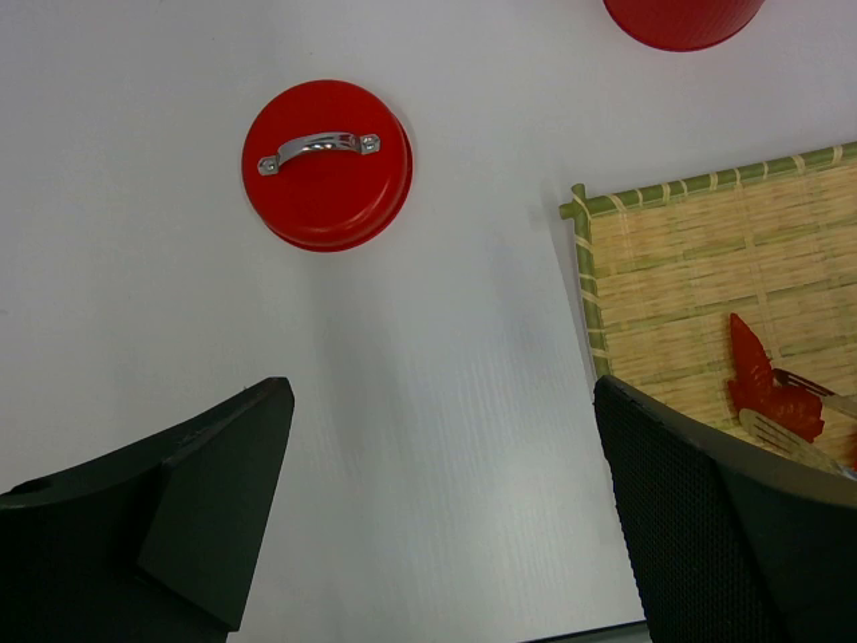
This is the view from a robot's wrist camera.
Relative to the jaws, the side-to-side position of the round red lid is 7 cm left.
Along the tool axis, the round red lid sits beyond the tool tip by 20 cm.
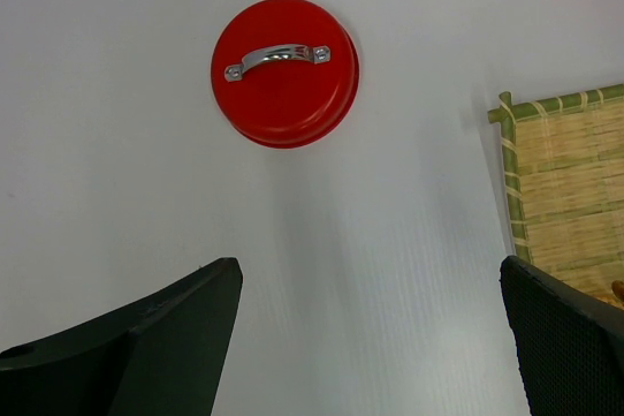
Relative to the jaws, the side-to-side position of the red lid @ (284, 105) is 6 cm left.
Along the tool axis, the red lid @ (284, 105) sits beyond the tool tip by 18 cm.
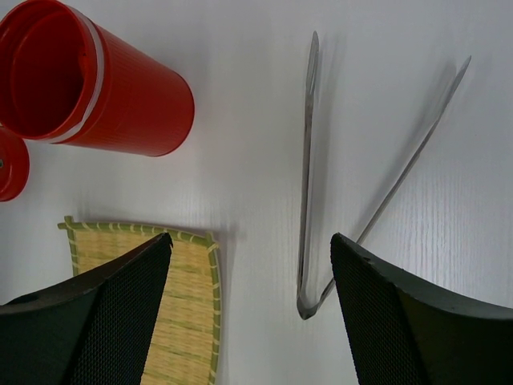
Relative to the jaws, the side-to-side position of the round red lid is 32 cm left.
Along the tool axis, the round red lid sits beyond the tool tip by 22 cm.
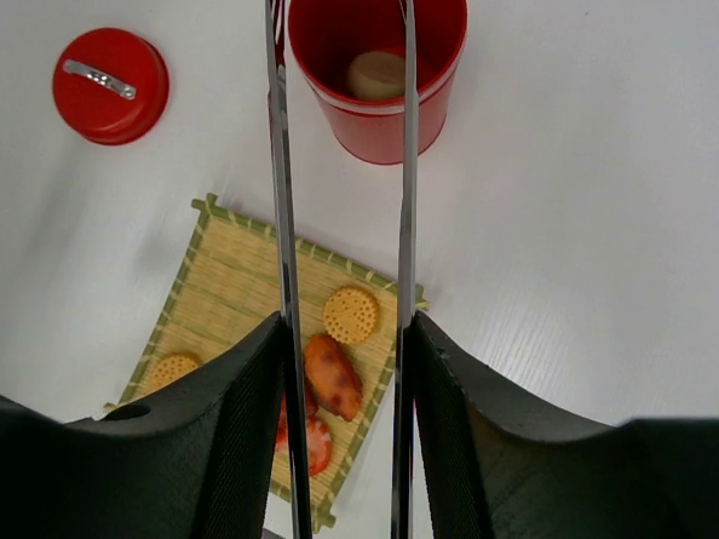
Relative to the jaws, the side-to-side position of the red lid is 22 cm left.
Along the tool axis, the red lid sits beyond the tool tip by 30 cm.
